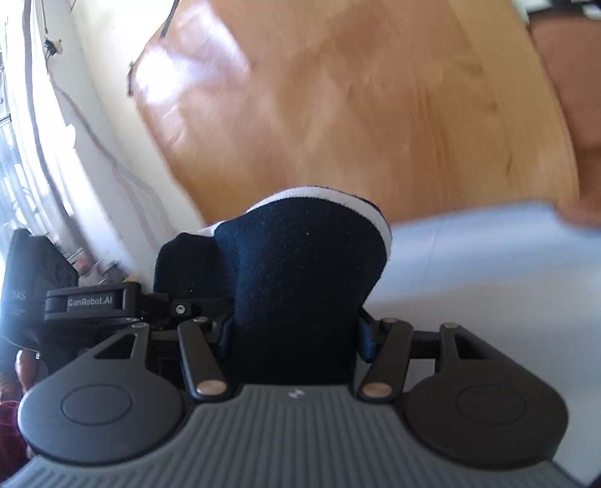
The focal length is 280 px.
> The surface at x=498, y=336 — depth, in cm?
Roughly 16 centimeters from the viewpoint.
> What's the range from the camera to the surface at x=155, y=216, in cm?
It's about 80 centimeters away.
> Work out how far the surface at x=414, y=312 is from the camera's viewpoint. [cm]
It's roughly 24 centimeters from the lens.
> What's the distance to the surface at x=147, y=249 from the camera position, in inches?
30 inches.
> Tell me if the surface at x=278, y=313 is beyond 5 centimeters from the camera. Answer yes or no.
yes
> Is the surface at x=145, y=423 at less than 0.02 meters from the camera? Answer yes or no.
no
